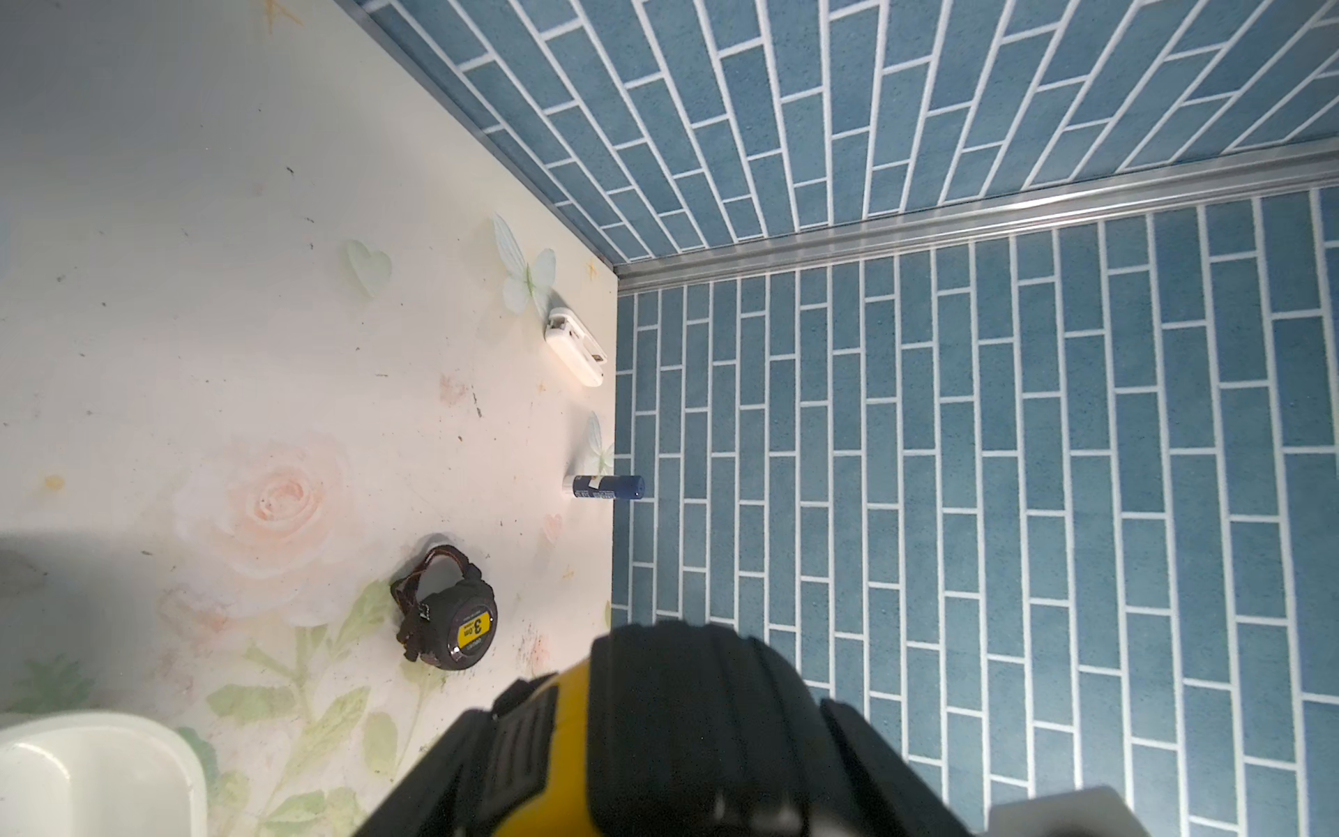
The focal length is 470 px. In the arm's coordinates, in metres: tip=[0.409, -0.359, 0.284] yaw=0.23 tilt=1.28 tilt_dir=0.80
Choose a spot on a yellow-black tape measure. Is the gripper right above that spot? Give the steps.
Yellow-black tape measure: pixel (573, 725)
Going straight down, the gripper lands at: (530, 692)
Error right in the image ≈ -0.025 m (measured in the arm's xy plane; from this camera angle, the point appears right of the landing spot)
Error up in the image ≈ 0.008 m (measured in the arm's xy plane; from this camera angle, the point appears below the landing spot)
Image right, in the arm's axes = (cos(yaw), sin(yaw)) = (cos(0.23), sin(0.23)) = (0.974, 0.228)
Image up, in the arm's axes = (-sin(yaw), cos(yaw)) = (-0.228, 0.974)
Move = error right * image right + error up * image up = -0.025 * (0.974, 0.228) + 0.008 * (-0.228, 0.974) = (-0.026, 0.002) m
Goal = tip + move = (0.409, -0.359) + (-0.026, 0.002) = (0.383, -0.357) m
Distance to move = sqrt((-0.026)^2 + 0.002^2) = 0.026 m
Lined up (within 0.02 m)? 0.026 >= 0.02, so no
